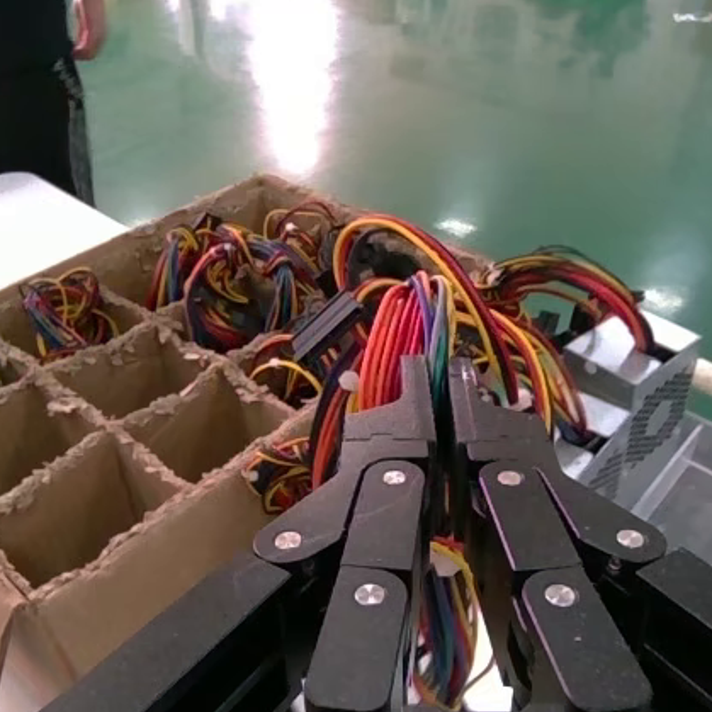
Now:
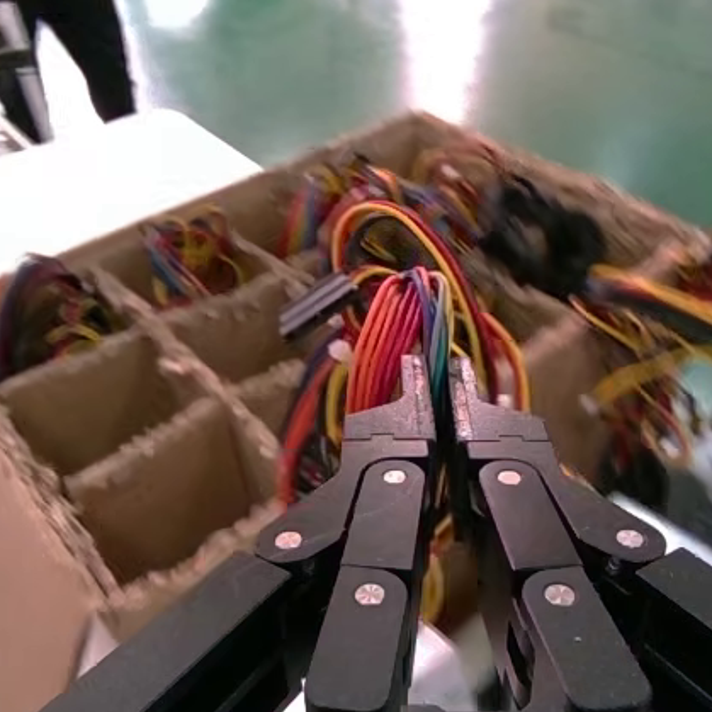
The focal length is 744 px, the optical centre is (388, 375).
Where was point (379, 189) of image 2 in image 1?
[232, 245]
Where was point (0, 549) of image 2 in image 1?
out of view
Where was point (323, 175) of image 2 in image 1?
[182, 235]
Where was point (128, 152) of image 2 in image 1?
out of view
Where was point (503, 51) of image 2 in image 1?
[350, 99]
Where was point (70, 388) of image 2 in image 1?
out of view
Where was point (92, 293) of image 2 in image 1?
out of view
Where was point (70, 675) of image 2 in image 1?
out of view
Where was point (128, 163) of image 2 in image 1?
out of view
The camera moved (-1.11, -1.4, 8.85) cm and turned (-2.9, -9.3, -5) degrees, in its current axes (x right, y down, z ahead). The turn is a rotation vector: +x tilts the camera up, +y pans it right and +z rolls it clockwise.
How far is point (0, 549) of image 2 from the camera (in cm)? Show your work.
Same point in image 1: out of view, so can't triangulate
Estimated depth ≈ 34.1 cm
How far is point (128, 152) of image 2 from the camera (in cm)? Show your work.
Same point in image 1: out of view, so can't triangulate
Estimated depth ≈ 111.3 cm
